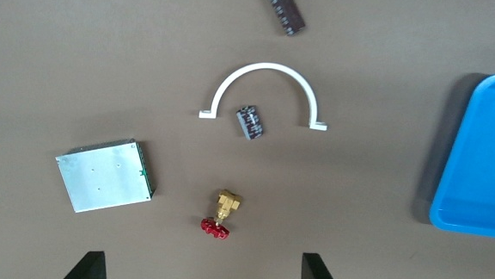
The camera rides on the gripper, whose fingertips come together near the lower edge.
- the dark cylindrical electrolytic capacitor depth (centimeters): 46.6
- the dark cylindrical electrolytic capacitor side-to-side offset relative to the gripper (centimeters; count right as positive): 9.8
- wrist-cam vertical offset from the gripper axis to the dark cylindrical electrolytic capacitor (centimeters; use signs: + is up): 22.2
